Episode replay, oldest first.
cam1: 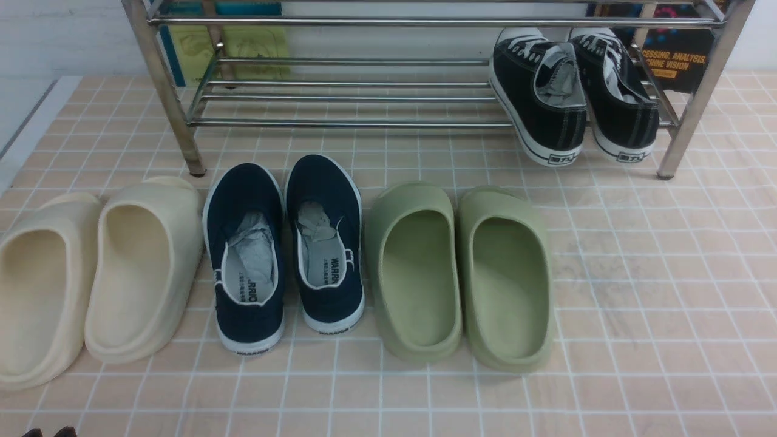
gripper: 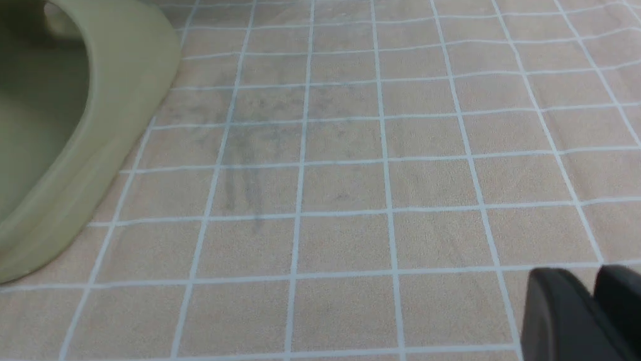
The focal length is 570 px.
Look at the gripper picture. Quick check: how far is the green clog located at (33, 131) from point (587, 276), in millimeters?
About 312 mm.

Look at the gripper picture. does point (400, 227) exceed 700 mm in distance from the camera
No.

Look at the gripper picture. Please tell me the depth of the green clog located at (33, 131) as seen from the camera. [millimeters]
Approximately 346 mm.

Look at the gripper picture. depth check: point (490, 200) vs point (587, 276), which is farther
Point (490, 200) is further away.

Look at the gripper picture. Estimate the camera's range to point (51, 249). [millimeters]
Roughly 290 mm from the viewpoint.

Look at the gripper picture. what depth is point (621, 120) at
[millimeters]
I'd estimate 332 mm.

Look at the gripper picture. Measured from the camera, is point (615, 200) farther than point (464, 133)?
No.

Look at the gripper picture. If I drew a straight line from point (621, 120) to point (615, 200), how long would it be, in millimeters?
69 mm

